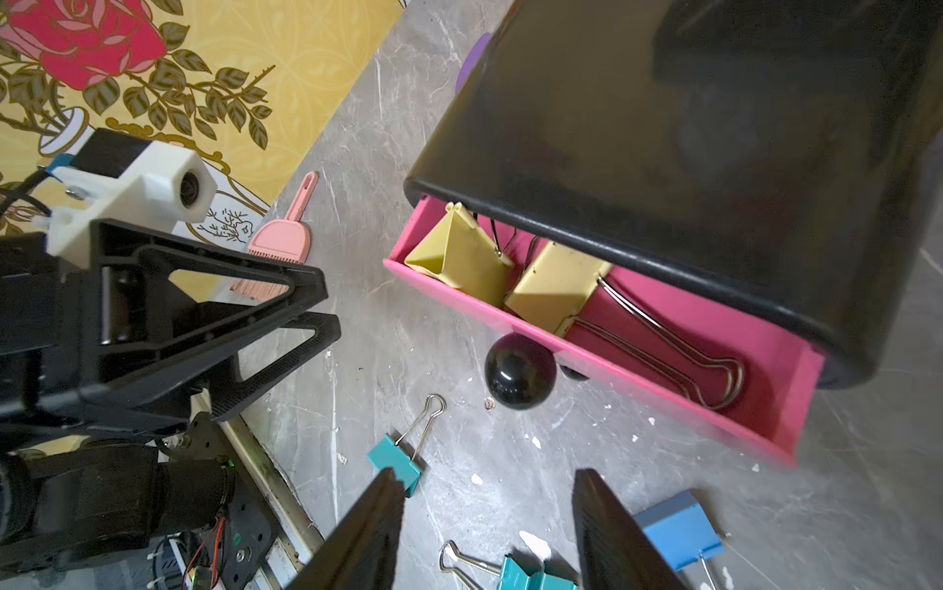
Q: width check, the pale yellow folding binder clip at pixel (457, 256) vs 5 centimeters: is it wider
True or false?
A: false
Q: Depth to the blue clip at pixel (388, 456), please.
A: roughly 30.3 centimeters
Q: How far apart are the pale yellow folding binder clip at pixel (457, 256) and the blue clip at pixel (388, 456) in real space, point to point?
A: roughly 23.2 centimeters
